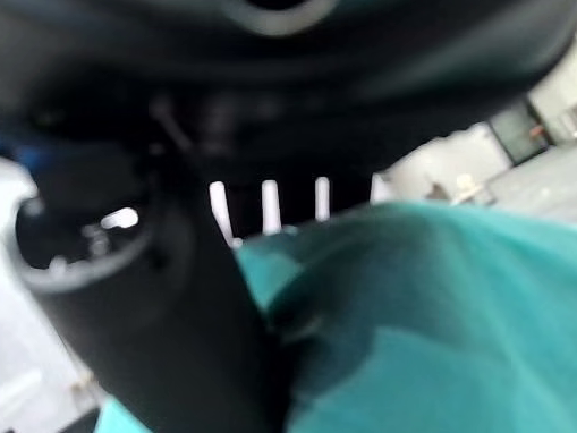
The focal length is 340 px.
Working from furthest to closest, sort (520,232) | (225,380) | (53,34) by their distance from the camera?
(520,232)
(225,380)
(53,34)

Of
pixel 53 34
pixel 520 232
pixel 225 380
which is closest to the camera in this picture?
pixel 53 34

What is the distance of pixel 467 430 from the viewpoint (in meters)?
0.062

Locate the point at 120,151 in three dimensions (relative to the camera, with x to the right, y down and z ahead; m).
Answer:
(-0.027, -0.010, 0.056)

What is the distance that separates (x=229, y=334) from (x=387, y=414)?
35 millimetres

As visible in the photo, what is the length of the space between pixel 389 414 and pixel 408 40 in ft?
0.212

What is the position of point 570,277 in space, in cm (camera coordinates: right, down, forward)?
(6.7, 1.5, 8.0)

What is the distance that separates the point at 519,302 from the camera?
0.077 m

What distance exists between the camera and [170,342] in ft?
0.194

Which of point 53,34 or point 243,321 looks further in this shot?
point 243,321

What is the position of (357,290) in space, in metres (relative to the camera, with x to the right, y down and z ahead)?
(0.016, 0.018, 0.078)

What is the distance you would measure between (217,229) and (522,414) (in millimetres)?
69

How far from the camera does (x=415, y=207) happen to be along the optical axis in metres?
0.093

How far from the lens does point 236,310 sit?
6.7 centimetres

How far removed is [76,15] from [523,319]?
9.6cm

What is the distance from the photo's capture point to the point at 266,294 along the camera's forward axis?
0.086 meters

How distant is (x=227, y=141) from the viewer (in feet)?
0.205

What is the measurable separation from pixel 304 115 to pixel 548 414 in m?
0.073

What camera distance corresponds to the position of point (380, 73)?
0.175 ft

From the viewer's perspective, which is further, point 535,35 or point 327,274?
point 327,274

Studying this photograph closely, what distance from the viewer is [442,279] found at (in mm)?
78

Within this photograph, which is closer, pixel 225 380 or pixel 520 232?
pixel 225 380
